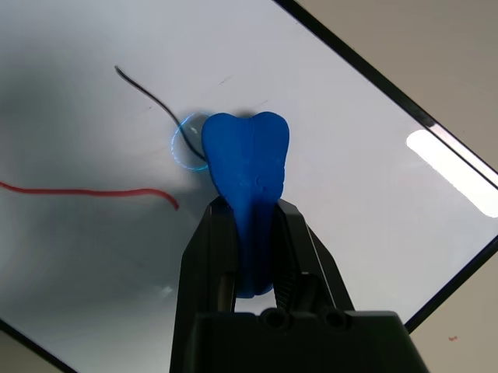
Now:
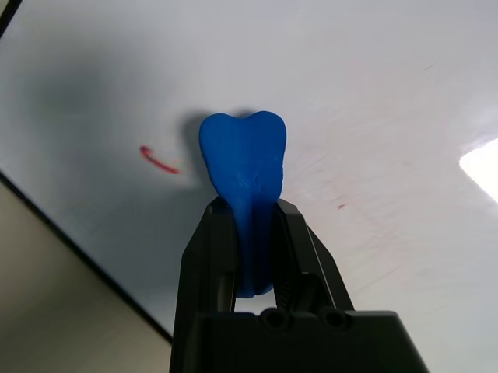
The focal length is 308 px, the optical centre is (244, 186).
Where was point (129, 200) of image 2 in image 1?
[27, 241]
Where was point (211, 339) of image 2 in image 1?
on the gripper
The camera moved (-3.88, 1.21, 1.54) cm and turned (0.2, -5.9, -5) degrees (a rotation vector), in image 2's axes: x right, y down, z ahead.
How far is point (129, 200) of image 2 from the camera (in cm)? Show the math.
In image 1: (27, 241)
Lens distortion: small
Corrected for the turn = (27, 241) rotated by (-0.2, 5.9, 5) degrees = (68, 222)
Disparity in x = 68 - 129 = -61 px
Pixels from centre = 68 - 244 = -176 px
Depth = (focal length × move right - pixels from centre × move ahead) / disparity = (308 × (-3.88) - (-176) × 1.54) / (-61) = (-1195.04 - (-271.04)) / (-61) = -924 / (-61) = 15.1 cm
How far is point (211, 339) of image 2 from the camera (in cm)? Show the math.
In image 1: it moves with the camera, so can't triangulate
Depth ≈ 6.1 cm
